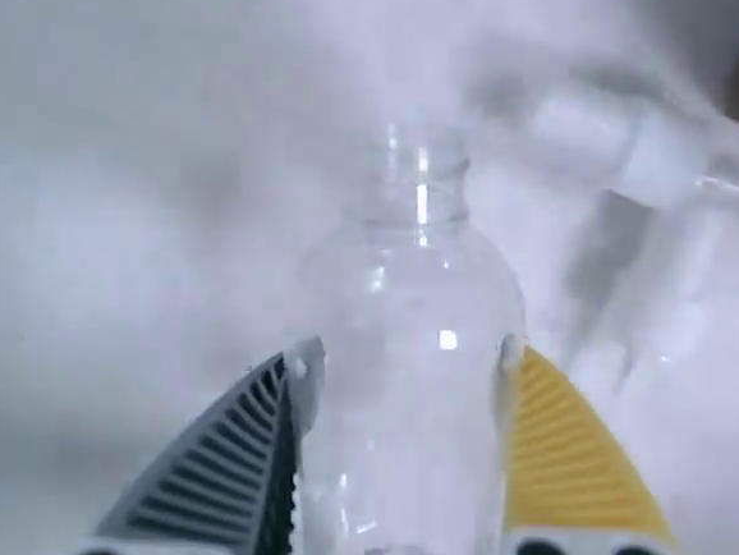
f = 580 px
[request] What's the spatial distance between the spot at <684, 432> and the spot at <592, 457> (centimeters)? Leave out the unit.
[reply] 12.2
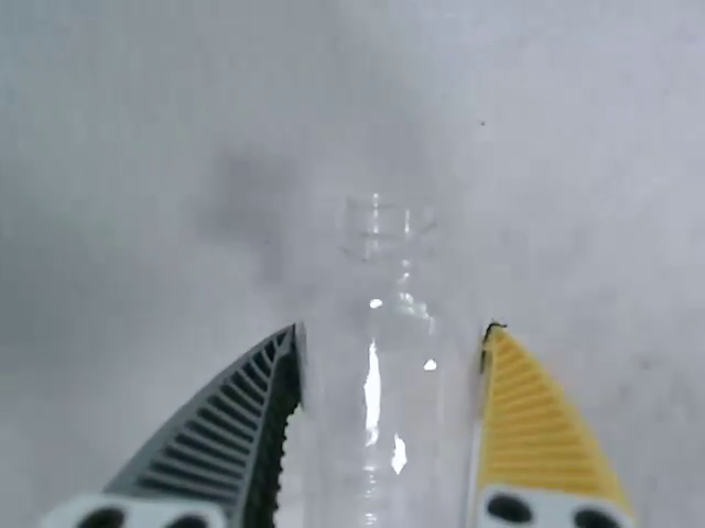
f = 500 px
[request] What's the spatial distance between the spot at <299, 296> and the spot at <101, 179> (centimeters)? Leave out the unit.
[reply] 6.3
